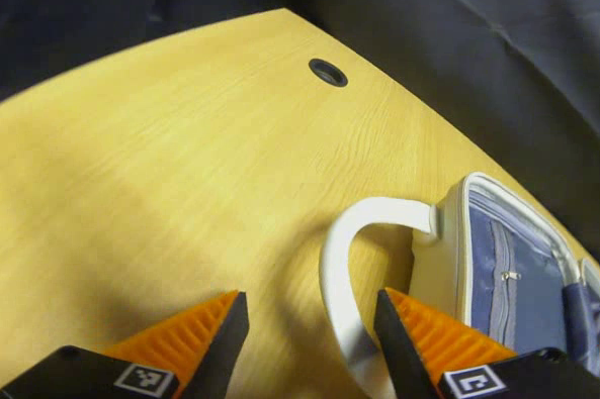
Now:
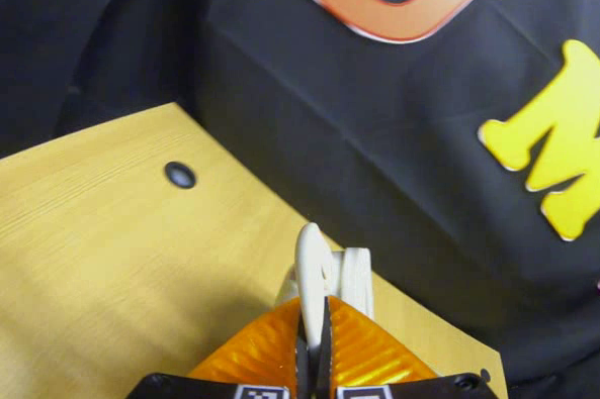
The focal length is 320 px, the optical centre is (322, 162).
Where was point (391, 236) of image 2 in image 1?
[538, 136]
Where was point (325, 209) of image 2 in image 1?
[472, 107]
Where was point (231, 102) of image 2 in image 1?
[364, 1]
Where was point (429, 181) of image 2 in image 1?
[577, 80]
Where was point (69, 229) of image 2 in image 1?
[224, 140]
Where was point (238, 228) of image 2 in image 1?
[409, 134]
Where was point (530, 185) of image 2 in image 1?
out of view
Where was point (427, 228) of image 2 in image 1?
[574, 132]
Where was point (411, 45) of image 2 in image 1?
out of view
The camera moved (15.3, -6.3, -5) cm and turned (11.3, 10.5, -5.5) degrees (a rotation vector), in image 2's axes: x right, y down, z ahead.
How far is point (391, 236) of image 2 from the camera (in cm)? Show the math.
In image 1: (538, 136)
Lens distortion: too large to triangulate
Depth by eye ≈ 55.1 cm
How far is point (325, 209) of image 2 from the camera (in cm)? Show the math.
In image 1: (472, 107)
Lens distortion: too large to triangulate
Depth by eye ≈ 55.7 cm
